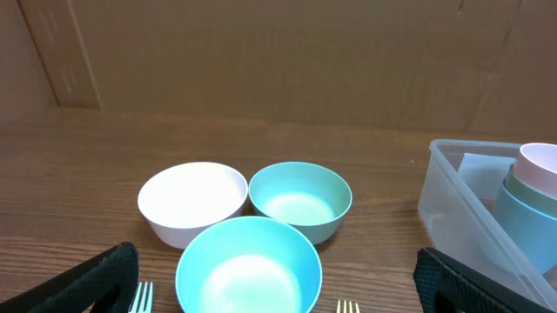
distance from camera to the green cup seen at (300, 194):
39 centimetres
L/R of the pale pink cup seen at (536, 159) w.r.t. gripper:
Right
left/right shift for the blue bowl seen at (250, 270):
Left 3 centimetres
